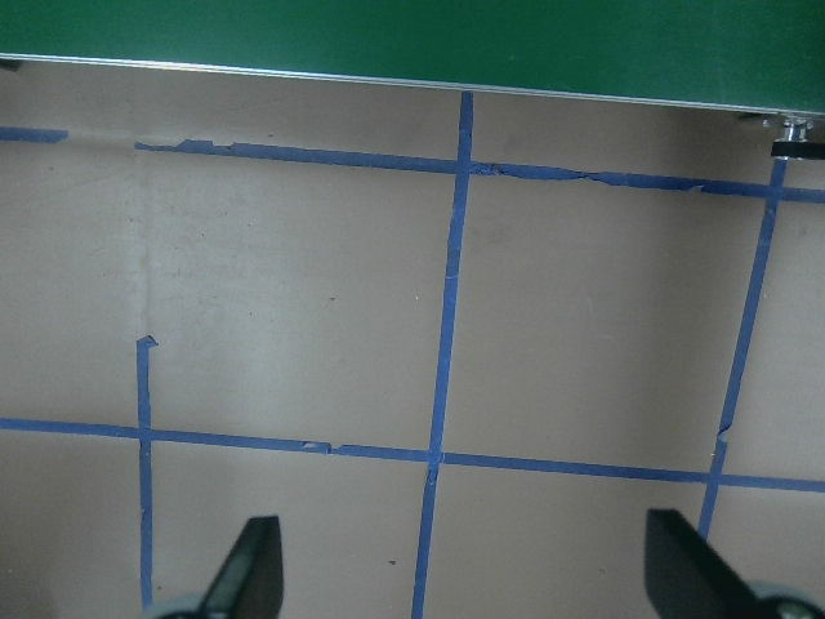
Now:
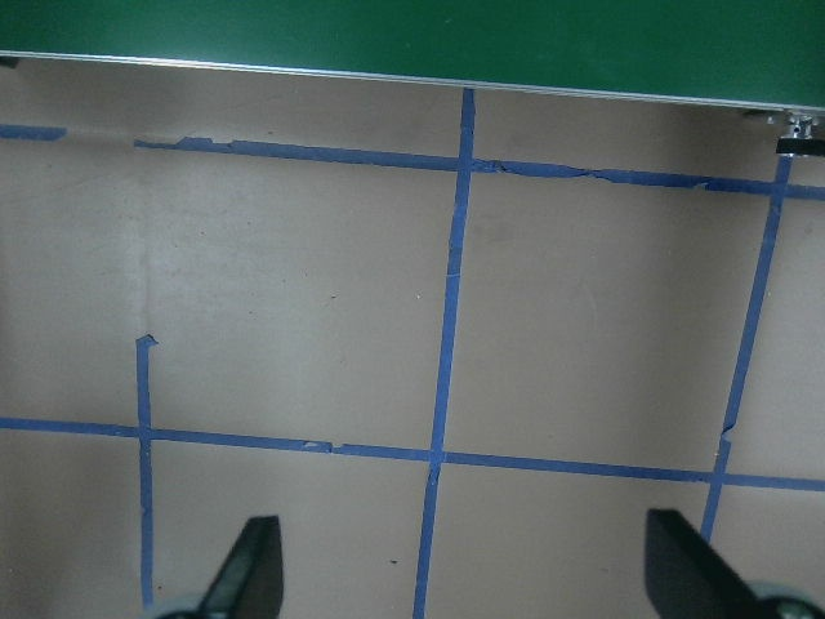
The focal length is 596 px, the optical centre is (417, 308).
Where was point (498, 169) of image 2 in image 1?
[496, 172]
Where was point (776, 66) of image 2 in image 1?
[771, 70]
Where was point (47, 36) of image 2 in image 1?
[49, 40]
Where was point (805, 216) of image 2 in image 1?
[800, 218]
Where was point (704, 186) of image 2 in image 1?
[700, 188]
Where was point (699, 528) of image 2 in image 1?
[697, 527]
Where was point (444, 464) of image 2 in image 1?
[442, 465]
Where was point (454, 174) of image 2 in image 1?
[452, 177]
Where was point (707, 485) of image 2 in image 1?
[704, 486]
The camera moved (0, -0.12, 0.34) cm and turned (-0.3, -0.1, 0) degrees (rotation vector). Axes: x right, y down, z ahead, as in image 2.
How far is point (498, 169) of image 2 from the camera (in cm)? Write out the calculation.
Same point in image 1: (496, 172)
Lens distortion: small
Without the rotation = (496, 172) rotated by (0.3, 0.1, 0) degrees = (497, 169)
Parallax in x = 497 - 498 = -1 px, too small to triangulate
Depth ≈ 45.0 cm
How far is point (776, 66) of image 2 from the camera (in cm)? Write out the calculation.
Same point in image 1: (771, 70)
Lens distortion: small
Without the rotation = (771, 70) rotated by (0.3, 0.1, 0) degrees = (773, 66)
Parallax in x = 773 - 776 = -3 px, too small to triangulate
Depth ≈ 36.5 cm
